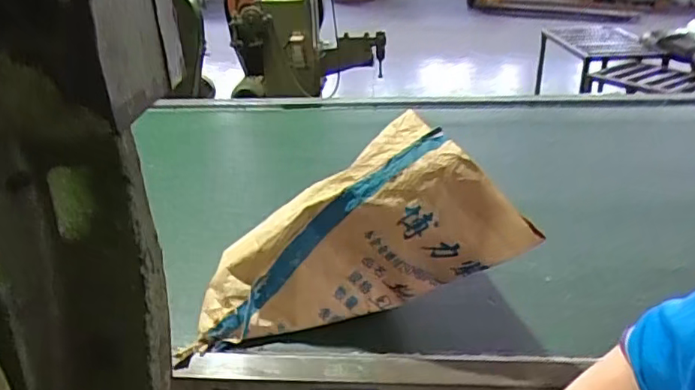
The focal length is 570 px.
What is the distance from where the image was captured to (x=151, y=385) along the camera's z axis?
0.561ft

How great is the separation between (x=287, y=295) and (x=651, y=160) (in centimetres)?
104.7

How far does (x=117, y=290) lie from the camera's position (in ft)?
0.549

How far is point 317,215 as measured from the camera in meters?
0.779

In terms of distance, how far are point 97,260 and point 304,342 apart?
67.4cm

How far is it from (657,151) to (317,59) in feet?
4.178

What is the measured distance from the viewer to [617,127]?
56.35 inches

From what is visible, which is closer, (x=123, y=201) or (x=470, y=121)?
(x=123, y=201)

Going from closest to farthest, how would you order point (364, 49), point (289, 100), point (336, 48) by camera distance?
point (289, 100) < point (336, 48) < point (364, 49)

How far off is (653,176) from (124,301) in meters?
1.460

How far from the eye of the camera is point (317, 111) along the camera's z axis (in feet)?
5.147

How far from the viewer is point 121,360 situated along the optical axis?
0.171 metres

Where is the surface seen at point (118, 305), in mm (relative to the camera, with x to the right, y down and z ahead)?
(-67, 33, 168)

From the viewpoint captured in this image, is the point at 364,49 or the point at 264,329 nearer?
the point at 264,329

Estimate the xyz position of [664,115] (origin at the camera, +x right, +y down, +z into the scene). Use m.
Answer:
(0.815, -0.205, 1.470)

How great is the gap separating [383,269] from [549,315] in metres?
0.262

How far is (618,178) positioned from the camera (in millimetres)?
1365

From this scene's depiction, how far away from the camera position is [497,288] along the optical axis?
883 mm

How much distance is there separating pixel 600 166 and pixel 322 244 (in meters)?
0.873

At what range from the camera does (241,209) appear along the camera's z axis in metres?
1.196

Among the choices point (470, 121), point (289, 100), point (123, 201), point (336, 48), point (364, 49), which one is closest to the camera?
point (123, 201)

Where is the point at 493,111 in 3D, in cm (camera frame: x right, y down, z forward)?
(37.2, -21.3, 145.6)

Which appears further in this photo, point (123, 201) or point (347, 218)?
point (347, 218)
